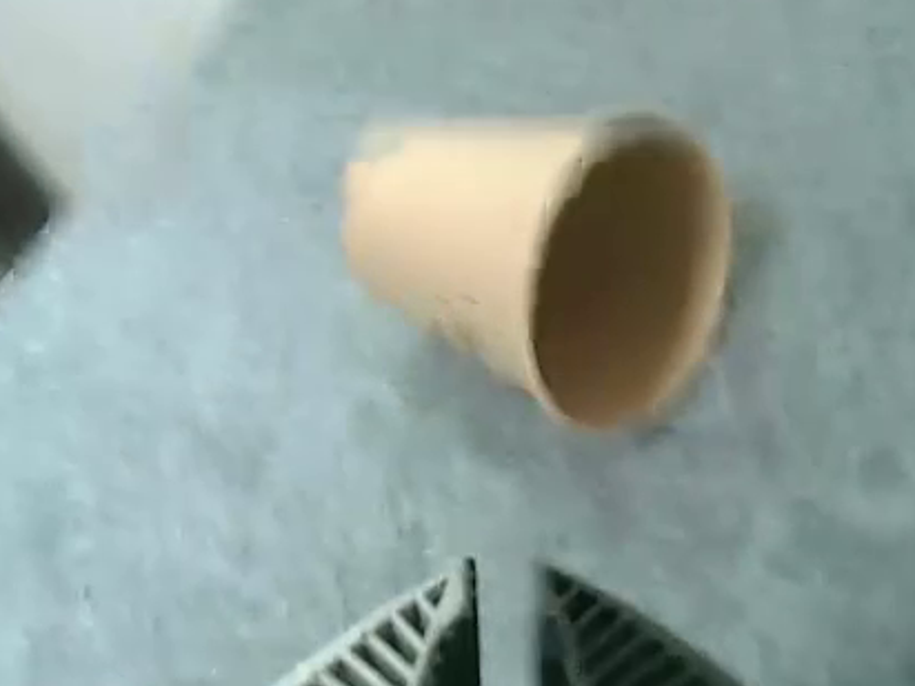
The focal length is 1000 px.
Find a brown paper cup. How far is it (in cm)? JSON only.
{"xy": [465, 223], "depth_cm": 21.9}
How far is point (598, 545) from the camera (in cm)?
24.9
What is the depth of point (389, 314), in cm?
31.1
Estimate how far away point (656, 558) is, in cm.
24.2
